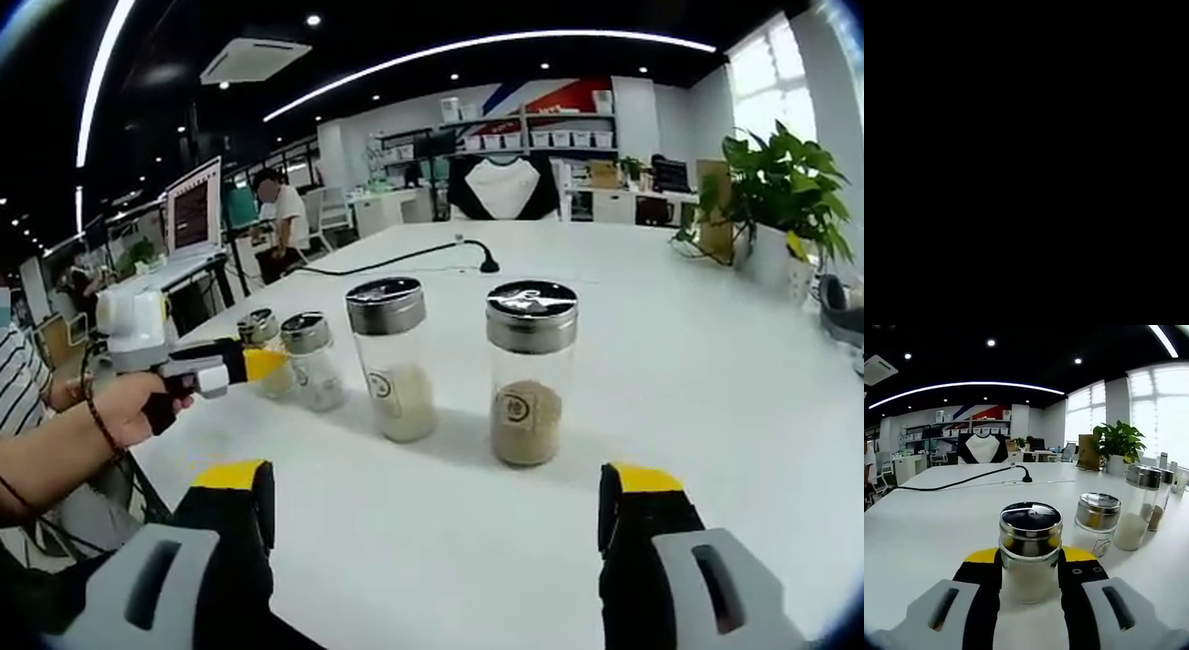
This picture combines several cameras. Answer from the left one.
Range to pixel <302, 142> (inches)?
210.7 inches
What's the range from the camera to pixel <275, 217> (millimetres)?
2151 millimetres
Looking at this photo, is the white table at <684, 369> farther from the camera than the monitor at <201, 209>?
no
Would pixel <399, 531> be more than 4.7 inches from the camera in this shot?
yes
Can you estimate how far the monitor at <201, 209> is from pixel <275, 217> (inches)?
66.7 inches
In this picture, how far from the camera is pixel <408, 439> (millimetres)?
247 millimetres
